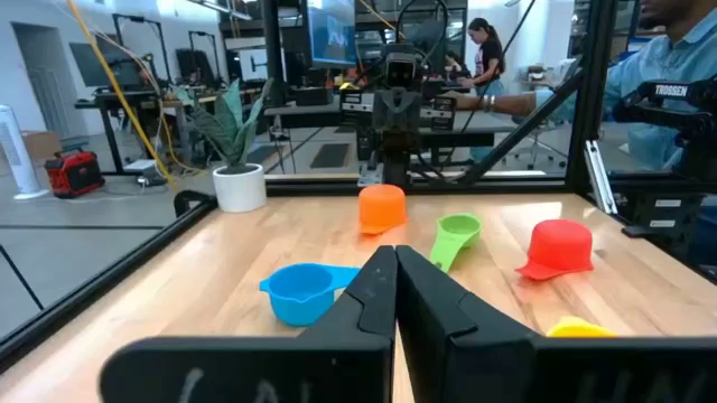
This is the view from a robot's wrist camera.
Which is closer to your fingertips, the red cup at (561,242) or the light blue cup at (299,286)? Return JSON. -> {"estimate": "light blue cup"}
